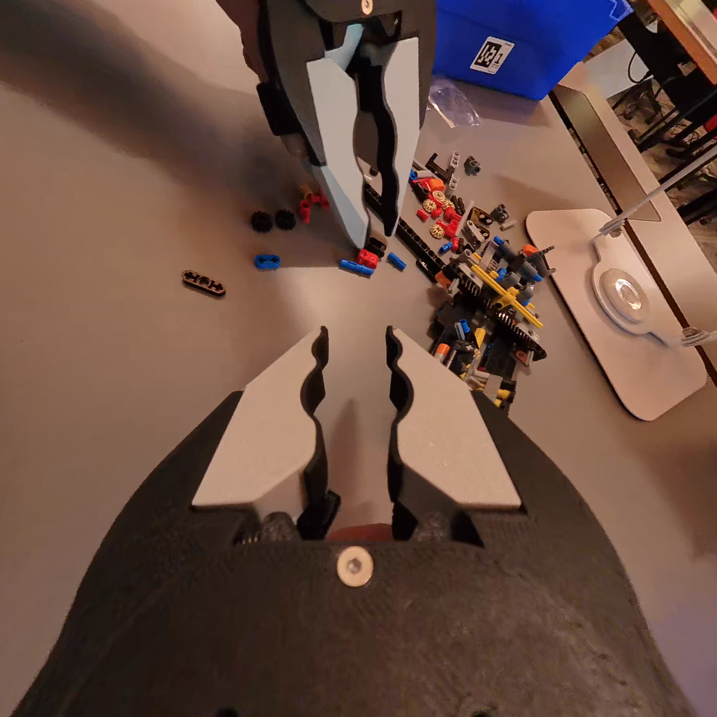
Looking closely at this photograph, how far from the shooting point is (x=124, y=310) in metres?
0.154

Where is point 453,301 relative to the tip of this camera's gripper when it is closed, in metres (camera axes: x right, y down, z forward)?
(0.073, -0.030, 0.082)

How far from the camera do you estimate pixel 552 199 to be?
0.342m

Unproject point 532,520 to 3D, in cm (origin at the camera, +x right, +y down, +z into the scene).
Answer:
(3.5, 3.2, 6.0)

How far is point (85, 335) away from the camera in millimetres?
145

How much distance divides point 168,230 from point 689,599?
43.1 centimetres

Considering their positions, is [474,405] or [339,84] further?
[339,84]

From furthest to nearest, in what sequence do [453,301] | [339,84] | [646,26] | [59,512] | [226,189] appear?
[646,26] → [453,301] → [226,189] → [339,84] → [59,512]

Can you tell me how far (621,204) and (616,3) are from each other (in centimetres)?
20.3

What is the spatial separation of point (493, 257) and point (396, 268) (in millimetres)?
96

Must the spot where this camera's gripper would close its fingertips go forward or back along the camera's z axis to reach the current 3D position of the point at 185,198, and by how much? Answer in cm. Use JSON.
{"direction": "forward", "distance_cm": 3.4}

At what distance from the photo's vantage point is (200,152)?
0.202 m

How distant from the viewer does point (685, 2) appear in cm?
137.6

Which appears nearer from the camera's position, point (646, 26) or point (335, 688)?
point (335, 688)

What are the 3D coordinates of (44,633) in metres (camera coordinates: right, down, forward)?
(-0.114, 0.100, 0.109)

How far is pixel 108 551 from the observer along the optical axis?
5.4cm

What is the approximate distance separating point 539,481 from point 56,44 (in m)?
0.346

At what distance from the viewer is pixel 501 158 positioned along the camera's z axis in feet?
1.093

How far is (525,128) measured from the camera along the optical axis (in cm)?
37.8

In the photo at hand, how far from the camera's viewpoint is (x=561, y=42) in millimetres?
343

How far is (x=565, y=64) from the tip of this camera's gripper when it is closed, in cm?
48.4

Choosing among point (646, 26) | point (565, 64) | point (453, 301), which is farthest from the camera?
point (646, 26)

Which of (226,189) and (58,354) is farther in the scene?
(226,189)

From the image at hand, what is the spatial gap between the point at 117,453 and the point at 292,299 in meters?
0.117

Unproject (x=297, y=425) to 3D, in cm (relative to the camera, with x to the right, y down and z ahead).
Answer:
(-1.6, 1.8, 8.1)

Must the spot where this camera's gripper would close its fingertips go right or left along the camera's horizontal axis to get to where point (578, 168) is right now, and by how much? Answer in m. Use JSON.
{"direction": "right", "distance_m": 0.286}

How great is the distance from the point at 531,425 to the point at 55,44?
0.405 m
